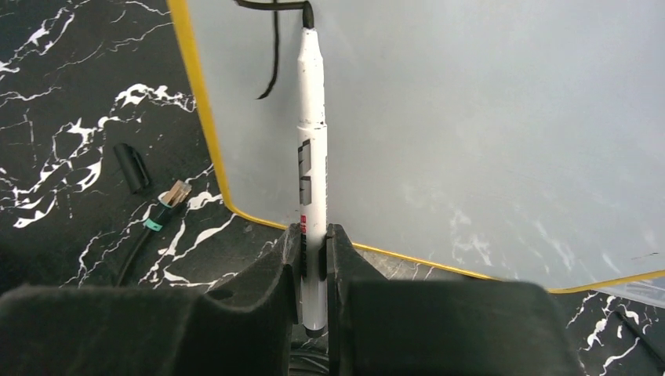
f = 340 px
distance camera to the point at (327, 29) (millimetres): 100
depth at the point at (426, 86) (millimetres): 112
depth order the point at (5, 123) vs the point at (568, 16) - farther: point at (5, 123)
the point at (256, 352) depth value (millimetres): 54
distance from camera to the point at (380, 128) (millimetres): 135
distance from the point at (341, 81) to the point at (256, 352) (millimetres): 91
